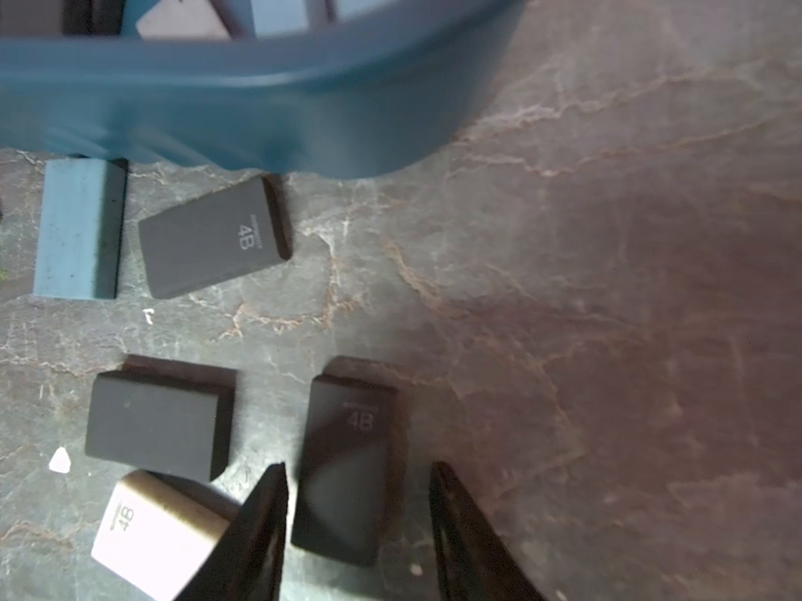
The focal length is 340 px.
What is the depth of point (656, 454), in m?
0.089
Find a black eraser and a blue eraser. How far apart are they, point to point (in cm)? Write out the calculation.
Black eraser: pixel (211, 241), depth: about 10.4 cm
Blue eraser: pixel (84, 184), depth: about 11.3 cm
Gap in the image plane: about 5.0 cm
Depth gap = 11.3 - 10.4 = 0.9 cm
Straight-line distance = sqrt(gap in the image plane^2 + depth gap^2) = sqrt(5.0^2 + 0.9^2) = 5.1 cm
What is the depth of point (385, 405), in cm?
9.2
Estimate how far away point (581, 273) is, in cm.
9.4
